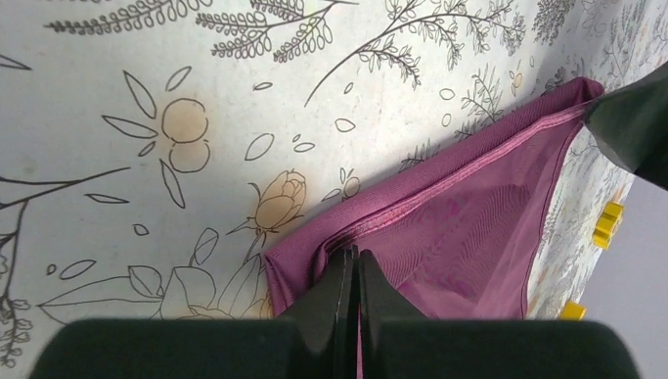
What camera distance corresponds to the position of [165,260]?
0.339 ft

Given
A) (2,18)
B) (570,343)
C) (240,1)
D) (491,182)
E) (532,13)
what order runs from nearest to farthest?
1. (570,343)
2. (2,18)
3. (240,1)
4. (532,13)
5. (491,182)

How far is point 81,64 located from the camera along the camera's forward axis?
7.7 centimetres

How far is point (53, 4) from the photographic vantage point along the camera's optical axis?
72 mm

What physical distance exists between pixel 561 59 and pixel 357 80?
0.559ft

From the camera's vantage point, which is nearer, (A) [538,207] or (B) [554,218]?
(A) [538,207]

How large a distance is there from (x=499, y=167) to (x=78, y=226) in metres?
0.188

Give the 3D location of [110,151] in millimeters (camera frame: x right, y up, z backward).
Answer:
(-44, 7, -86)

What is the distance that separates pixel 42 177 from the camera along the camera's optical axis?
80 millimetres

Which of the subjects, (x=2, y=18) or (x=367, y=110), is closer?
(x=2, y=18)

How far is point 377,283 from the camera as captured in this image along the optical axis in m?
0.104

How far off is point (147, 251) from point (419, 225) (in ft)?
0.364

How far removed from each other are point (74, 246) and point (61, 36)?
0.040m

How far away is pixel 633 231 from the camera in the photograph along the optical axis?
2.204 ft

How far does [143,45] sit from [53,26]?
1.4 centimetres

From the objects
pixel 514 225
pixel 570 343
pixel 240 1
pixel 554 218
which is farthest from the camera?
pixel 554 218

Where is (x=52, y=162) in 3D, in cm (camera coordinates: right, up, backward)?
(-5.1, 0.5, -8.0)

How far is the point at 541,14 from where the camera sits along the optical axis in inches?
7.68

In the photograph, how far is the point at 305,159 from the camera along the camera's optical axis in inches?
4.86

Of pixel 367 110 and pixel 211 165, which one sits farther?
pixel 367 110

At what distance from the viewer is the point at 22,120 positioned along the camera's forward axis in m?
0.075

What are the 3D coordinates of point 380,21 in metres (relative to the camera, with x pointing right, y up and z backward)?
(0.014, 0.049, -0.124)

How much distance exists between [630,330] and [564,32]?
2.274 feet
